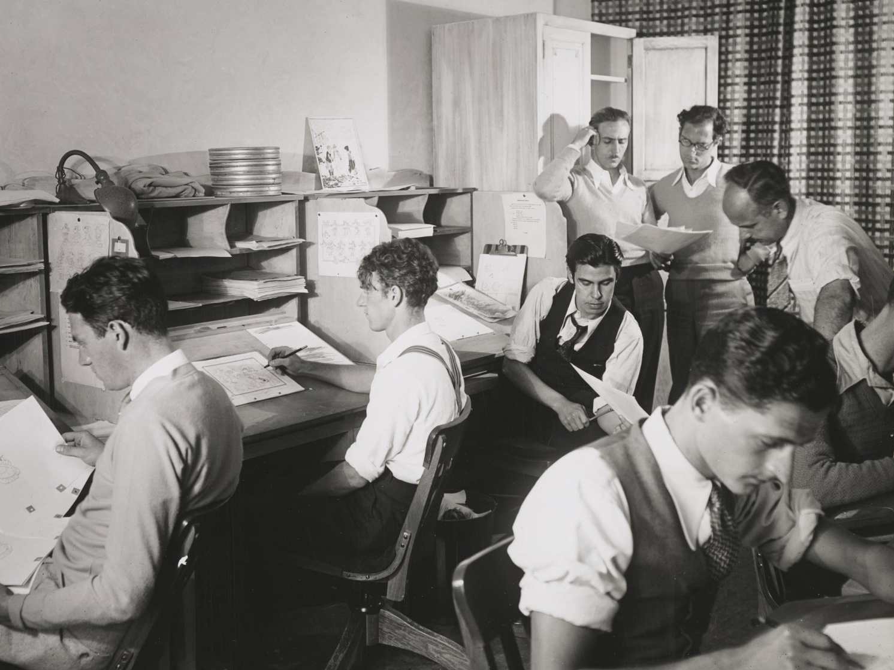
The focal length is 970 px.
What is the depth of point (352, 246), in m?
3.79
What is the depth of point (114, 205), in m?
2.89
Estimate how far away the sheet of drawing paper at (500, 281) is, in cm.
471.9
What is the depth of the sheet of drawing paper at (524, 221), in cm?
468.8
